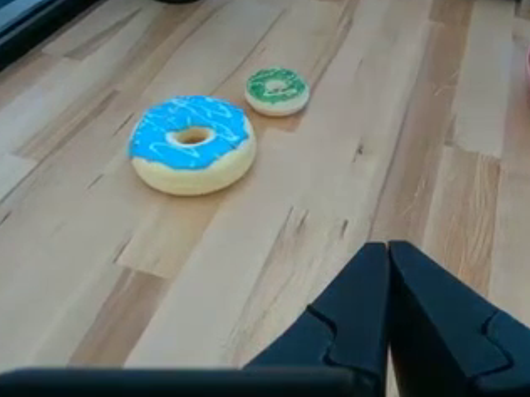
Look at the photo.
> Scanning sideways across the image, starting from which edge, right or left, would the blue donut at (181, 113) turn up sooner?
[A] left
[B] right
[A]
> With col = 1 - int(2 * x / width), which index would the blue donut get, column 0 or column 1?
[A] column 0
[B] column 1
[B]
